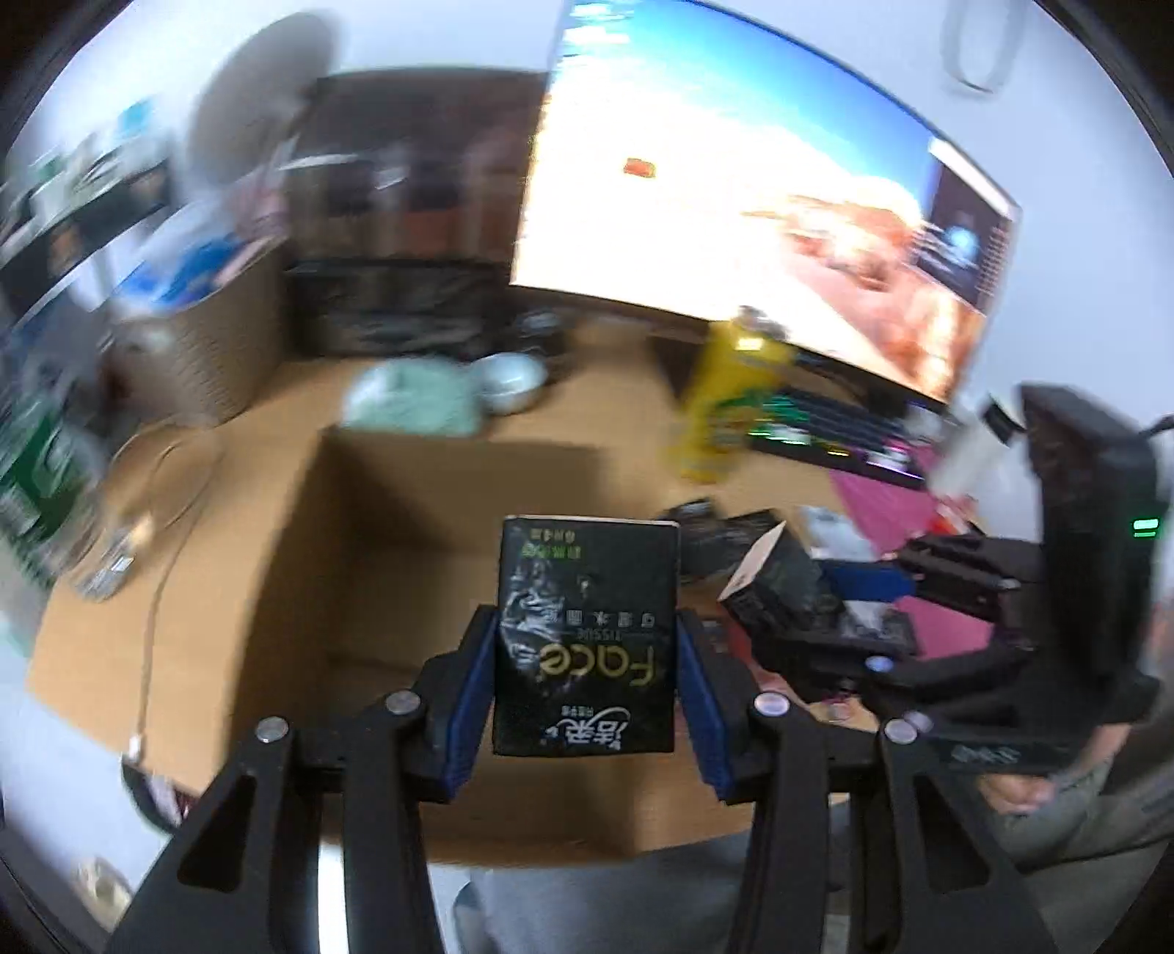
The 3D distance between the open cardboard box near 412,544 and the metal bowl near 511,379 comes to 7.4 in.
